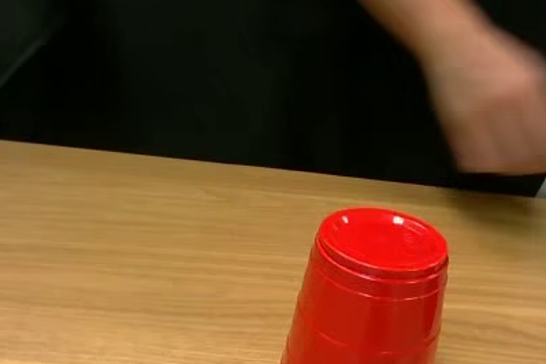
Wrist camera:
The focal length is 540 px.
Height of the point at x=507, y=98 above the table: 0.138 meters
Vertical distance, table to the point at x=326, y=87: 0.078 meters
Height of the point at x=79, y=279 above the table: 0.000 meters
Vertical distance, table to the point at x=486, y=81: 0.147 meters
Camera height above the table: 0.227 meters
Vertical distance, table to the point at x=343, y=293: 0.100 meters
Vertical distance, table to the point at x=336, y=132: 0.026 meters
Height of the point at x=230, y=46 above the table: 0.109 meters
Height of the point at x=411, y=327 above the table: 0.087 meters
